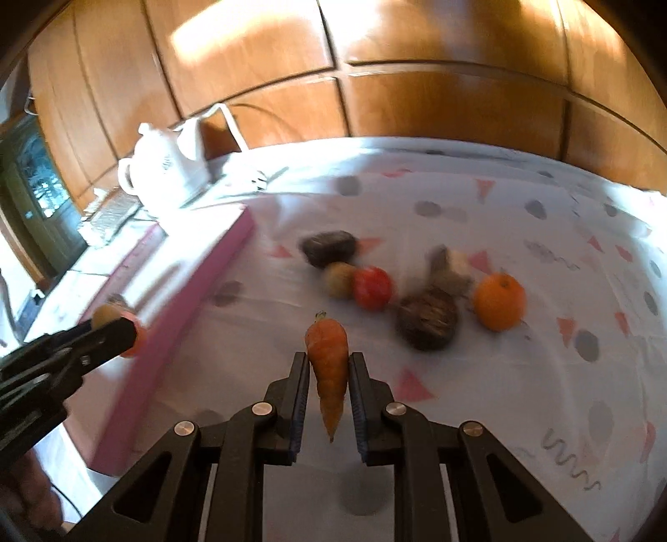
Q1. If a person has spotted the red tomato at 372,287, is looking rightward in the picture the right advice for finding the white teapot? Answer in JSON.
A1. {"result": "no"}

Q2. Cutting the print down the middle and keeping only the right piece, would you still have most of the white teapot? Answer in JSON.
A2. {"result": "no"}

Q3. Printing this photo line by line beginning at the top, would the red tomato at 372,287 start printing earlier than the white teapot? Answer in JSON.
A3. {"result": "no"}

